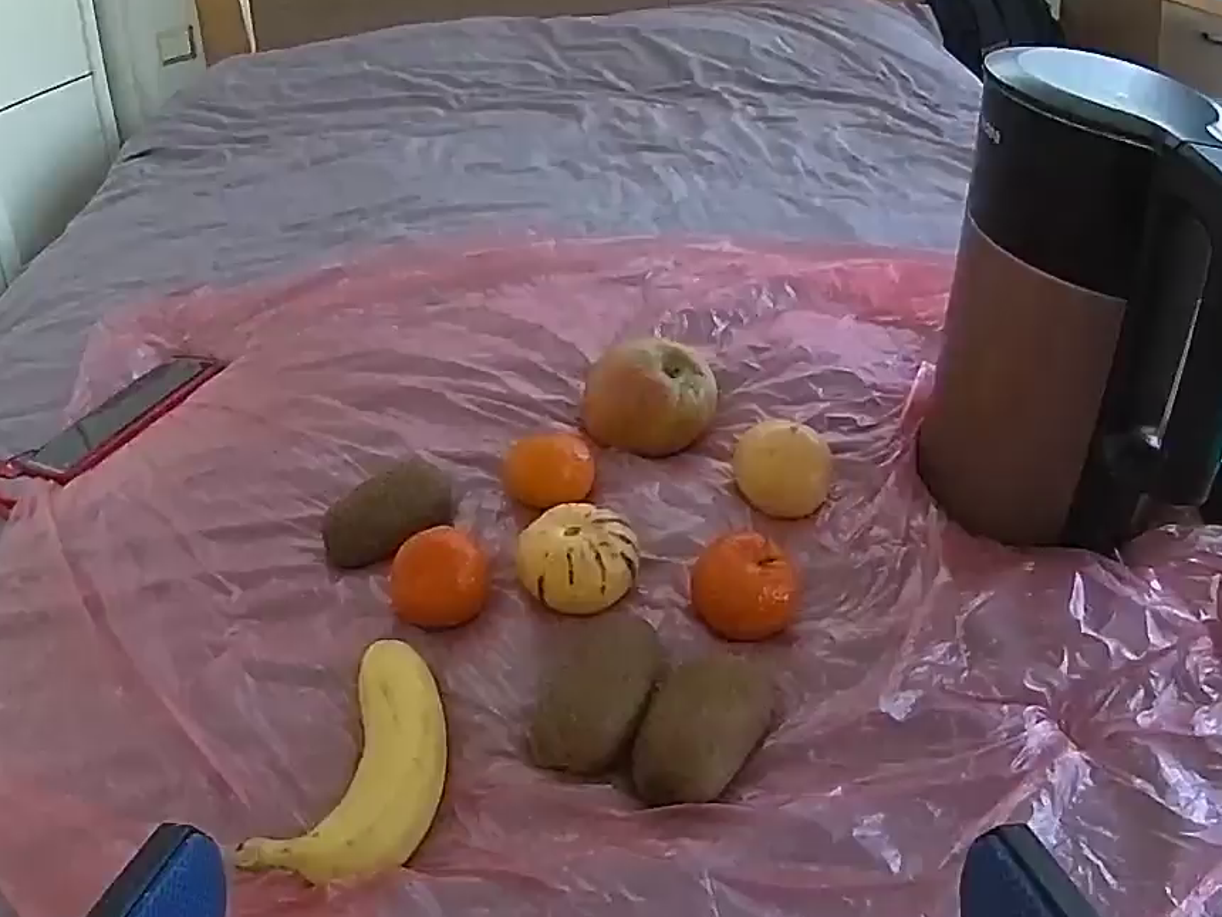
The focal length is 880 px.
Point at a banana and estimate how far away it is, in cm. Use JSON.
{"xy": [374, 771], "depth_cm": 30.4}
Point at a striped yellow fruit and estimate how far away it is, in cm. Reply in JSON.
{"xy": [576, 556], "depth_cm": 37.0}
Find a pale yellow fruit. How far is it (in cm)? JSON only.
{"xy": [782, 468], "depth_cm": 41.8}
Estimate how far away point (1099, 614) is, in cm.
33.9
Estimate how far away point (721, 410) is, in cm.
49.6
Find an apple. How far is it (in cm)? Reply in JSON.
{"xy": [651, 393], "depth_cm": 45.4}
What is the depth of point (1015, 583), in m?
0.36
